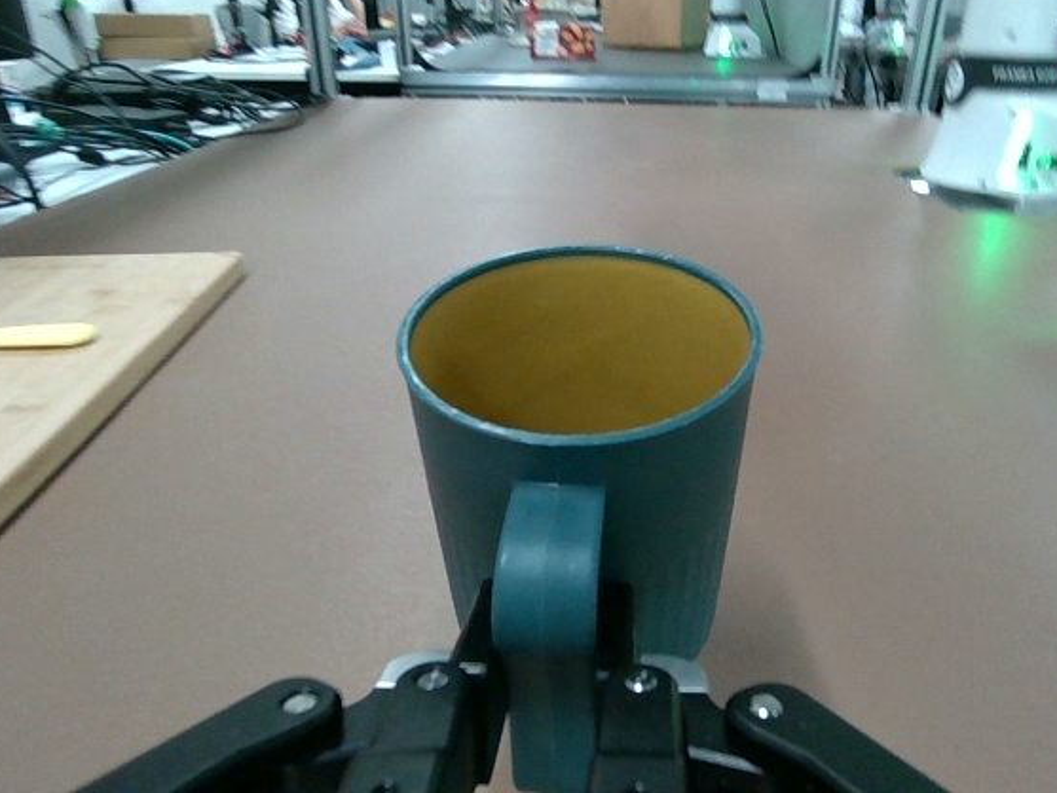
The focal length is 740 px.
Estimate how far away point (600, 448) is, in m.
0.134
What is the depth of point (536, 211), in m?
0.713
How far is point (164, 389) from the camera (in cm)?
39.1
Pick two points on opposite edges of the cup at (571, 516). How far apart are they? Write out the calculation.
Physical size ≈ 6.8 cm
Opposite edges: (442, 546), (735, 480)
Size in the image = √((735 - 442)² + (546 - 480)²) = 300 px
